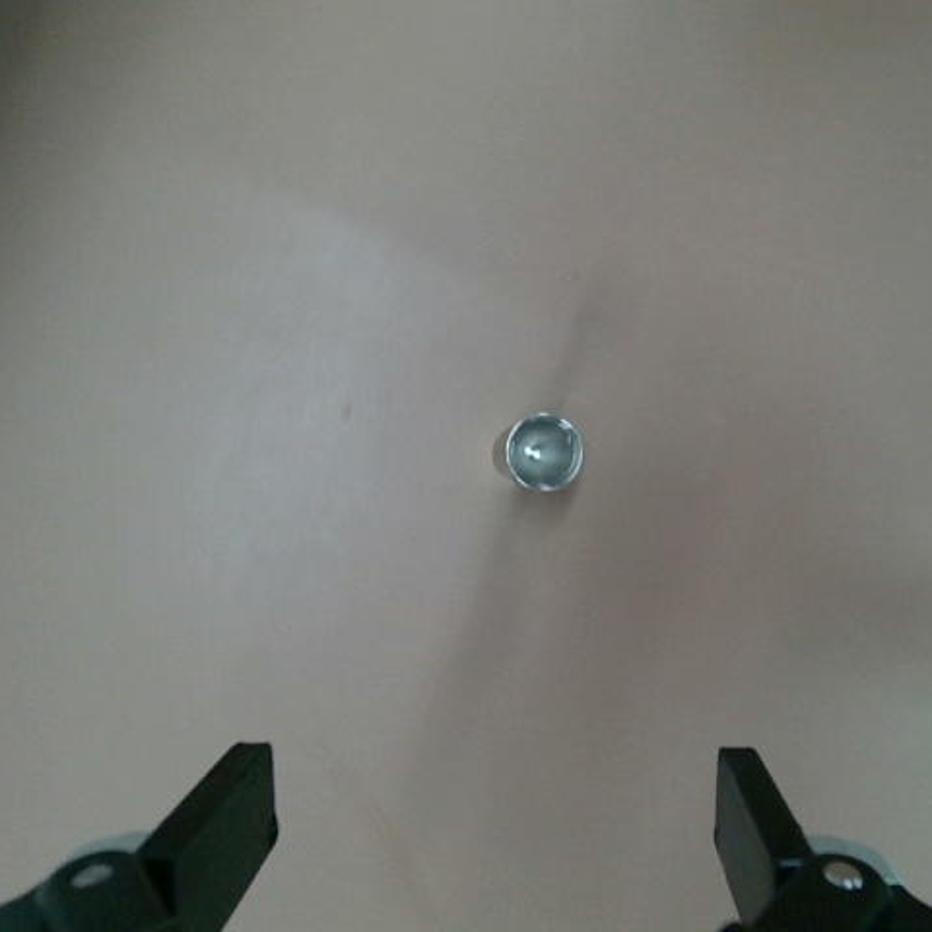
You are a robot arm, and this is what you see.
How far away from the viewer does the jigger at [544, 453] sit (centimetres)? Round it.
57
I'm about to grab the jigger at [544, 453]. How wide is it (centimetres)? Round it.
6
